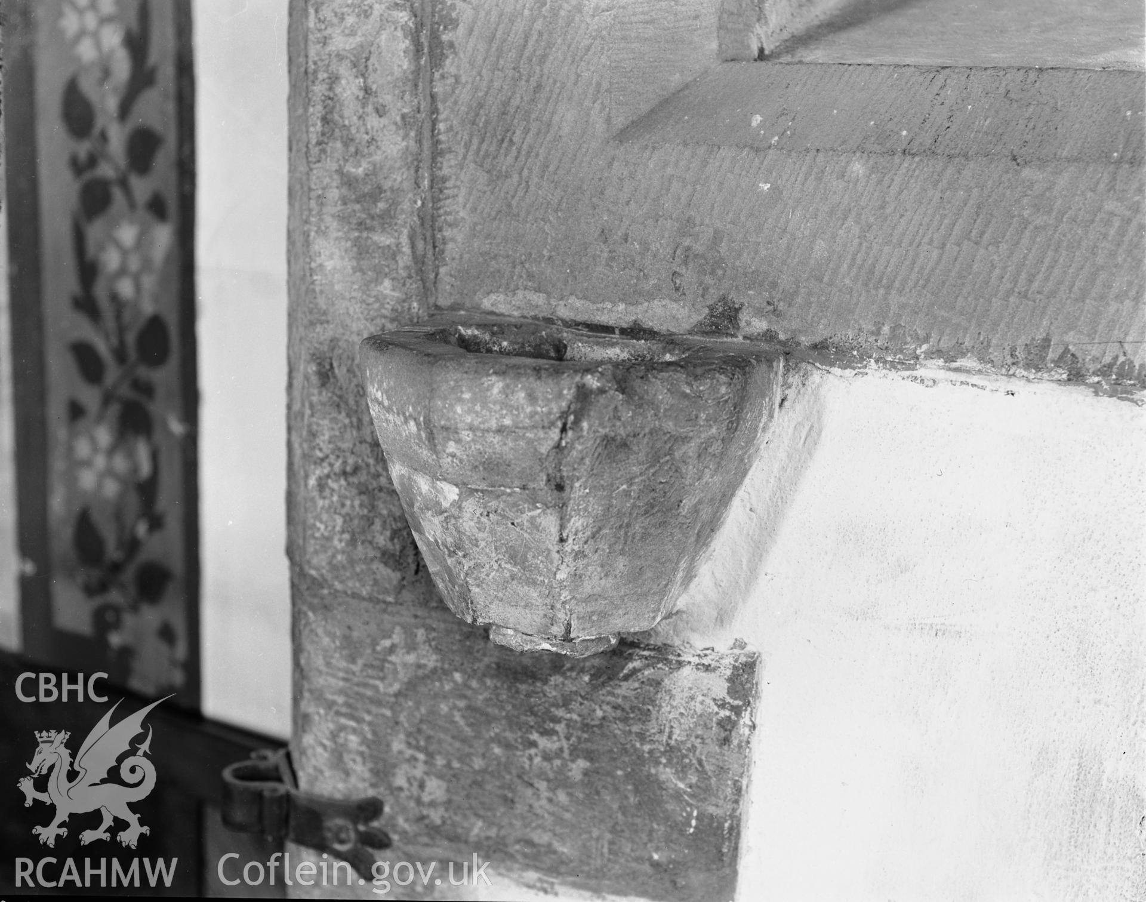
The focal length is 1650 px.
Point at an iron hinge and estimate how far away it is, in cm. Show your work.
Location: (299, 810)
Edges: (222, 777), (388, 847)
Size in pixels = sqrt((388 - 222)^2 + (847 - 777)^2) = 180 px
Real size: about 14.4 cm
Depth = focal length * real size / size in pixels = 1650 * 14.4 / 180 = 132.0 cm
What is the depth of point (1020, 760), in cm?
109.6
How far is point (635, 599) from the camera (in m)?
1.118
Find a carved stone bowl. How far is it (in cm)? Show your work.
Location: (563, 465)
Edges: (384, 452), (745, 472)
Size in pixels = sqrt((745 - 384)^2 + (472 - 452)^2) = 362 px
Real size: about 23.5 cm
Depth = focal length * real size / size in pixels = 1650 * 23.5 / 362 = 107.1 cm
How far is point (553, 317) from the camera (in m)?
1.163
